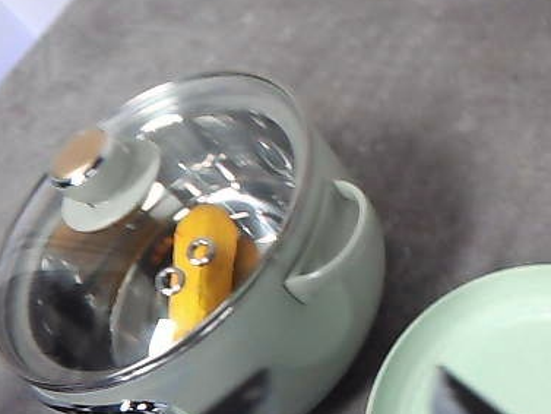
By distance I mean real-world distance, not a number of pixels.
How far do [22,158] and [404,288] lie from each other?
0.595 metres

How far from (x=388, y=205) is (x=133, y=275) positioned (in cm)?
20.1

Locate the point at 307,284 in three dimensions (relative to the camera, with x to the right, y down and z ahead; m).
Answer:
(0.017, 0.042, 0.357)

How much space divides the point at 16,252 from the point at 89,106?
1.481 feet

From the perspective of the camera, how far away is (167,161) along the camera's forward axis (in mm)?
508

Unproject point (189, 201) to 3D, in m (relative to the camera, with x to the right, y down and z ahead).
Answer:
(-0.065, -0.004, 0.515)

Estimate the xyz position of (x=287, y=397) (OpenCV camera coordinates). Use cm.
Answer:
(0.7, 11.5, 39.5)

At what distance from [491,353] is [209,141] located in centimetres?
25.6

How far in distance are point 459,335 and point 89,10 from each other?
86.5cm

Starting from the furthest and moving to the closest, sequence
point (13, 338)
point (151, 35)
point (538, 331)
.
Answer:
point (151, 35), point (13, 338), point (538, 331)

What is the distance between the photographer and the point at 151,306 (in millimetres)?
481

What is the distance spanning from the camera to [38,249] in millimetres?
464

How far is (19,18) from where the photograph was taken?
129.8cm

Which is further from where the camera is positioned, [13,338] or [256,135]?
[256,135]

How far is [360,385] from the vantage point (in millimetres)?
438

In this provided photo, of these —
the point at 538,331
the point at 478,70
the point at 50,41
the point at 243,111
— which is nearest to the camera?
the point at 538,331

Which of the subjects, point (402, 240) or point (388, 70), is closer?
point (402, 240)

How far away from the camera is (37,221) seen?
47.1 centimetres

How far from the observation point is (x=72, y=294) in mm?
467

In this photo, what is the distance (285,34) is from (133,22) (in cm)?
30.6

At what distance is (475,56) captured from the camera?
57.3cm

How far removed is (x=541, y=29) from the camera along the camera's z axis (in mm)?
551

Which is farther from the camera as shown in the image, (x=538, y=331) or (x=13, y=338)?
(x=13, y=338)
